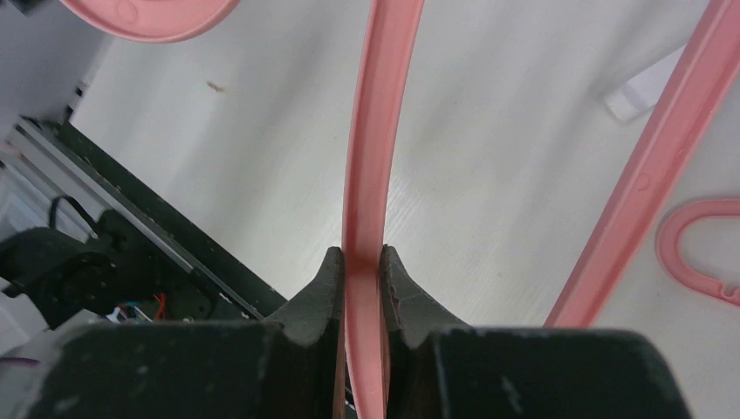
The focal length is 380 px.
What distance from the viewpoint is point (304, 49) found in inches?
16.44

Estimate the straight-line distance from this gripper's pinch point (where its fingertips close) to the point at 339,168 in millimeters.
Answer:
260

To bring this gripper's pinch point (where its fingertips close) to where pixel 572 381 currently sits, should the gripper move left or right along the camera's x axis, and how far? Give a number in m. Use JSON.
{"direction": "right", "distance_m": 0.019}

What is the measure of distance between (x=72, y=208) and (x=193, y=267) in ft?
0.676

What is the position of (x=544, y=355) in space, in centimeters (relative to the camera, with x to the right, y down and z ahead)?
(1.5, 1.3, 3.3)

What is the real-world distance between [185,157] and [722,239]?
541mm

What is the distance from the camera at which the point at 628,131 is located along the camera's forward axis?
33.0 centimetres

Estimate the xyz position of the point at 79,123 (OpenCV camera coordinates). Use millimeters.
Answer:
(-387, -117, 502)

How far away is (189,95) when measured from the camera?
0.456m

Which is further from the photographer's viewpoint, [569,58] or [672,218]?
[569,58]

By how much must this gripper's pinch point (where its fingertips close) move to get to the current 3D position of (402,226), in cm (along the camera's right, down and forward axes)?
(3.6, -0.1, 23.0)

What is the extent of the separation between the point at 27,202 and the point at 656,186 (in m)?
0.695

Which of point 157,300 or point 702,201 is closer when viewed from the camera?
point 702,201

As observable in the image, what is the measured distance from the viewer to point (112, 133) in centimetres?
48.7

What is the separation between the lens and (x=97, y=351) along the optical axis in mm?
33

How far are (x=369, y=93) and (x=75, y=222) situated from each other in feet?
1.774

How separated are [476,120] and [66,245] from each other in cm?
40.0

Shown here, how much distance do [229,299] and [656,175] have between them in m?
0.411

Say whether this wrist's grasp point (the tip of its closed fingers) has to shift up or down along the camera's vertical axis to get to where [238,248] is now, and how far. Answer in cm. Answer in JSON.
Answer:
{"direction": "down", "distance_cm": 2.6}

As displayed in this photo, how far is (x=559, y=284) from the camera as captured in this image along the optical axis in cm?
33.9

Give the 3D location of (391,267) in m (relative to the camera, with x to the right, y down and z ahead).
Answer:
(0.007, 0.017, 0.116)

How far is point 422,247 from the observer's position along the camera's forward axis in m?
0.374

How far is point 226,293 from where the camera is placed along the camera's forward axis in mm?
432

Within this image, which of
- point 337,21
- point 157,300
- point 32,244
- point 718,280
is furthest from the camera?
point 157,300

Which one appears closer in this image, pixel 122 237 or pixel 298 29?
pixel 298 29

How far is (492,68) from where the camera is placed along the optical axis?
1.191ft

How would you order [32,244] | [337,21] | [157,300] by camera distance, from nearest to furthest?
[32,244] → [337,21] → [157,300]
